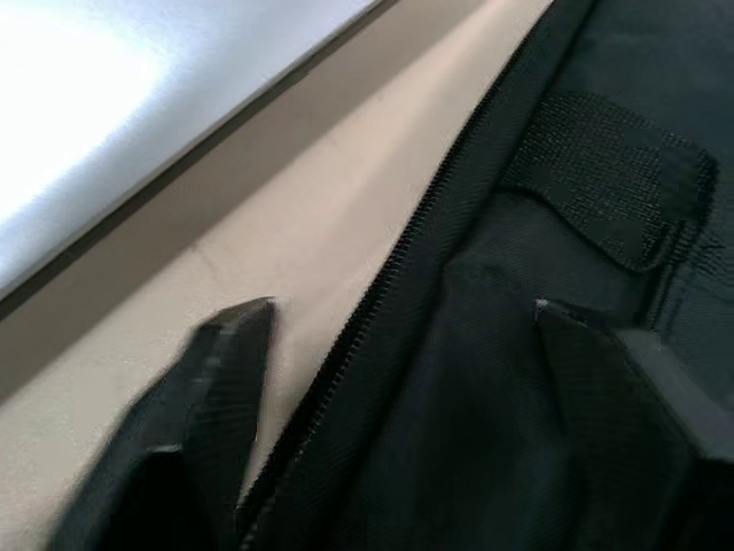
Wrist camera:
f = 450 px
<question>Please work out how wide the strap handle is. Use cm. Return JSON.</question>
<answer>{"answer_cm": 5.2}</answer>
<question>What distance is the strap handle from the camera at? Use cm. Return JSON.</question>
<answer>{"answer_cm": 12.4}</answer>
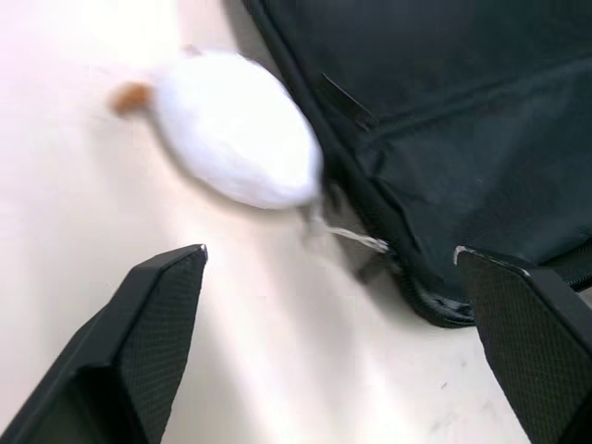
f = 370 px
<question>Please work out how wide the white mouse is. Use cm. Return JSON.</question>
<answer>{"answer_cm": 5.9}</answer>
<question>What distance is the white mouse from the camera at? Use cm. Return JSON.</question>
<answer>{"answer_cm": 16.5}</answer>
